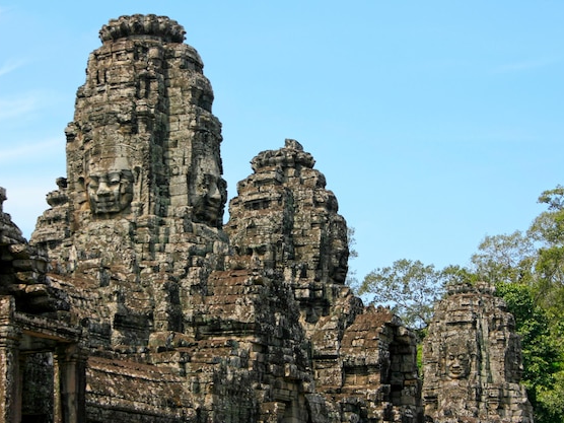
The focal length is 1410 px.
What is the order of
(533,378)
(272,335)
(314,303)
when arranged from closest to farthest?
(272,335) → (314,303) → (533,378)

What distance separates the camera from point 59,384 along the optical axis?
20.5 metres

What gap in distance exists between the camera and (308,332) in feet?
148

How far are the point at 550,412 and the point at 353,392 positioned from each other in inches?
929

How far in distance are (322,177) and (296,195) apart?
1827mm

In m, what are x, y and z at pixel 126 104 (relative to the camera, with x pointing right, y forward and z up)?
(-3.81, 34.51, 2.60)

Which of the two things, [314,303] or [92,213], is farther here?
[314,303]

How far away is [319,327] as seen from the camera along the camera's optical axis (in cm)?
4303

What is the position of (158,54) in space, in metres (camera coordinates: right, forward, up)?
(-3.10, 35.51, 3.96)

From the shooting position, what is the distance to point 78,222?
34.7 metres

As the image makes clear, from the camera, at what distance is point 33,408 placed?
20698mm

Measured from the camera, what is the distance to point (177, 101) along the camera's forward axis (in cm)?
3563

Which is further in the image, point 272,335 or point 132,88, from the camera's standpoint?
point 132,88

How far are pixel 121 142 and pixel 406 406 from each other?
375 inches

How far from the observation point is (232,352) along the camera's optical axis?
28.1 m

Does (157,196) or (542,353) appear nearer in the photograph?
(157,196)

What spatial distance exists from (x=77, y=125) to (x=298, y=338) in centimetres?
854

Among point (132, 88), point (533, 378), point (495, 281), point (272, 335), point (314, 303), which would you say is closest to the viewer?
point (272, 335)

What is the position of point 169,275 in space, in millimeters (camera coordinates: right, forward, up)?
(-2616, 32945, -1492)

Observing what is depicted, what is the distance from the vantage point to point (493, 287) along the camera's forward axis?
5226 centimetres

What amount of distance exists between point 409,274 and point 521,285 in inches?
552

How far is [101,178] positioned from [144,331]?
430cm

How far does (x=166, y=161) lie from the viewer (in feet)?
115
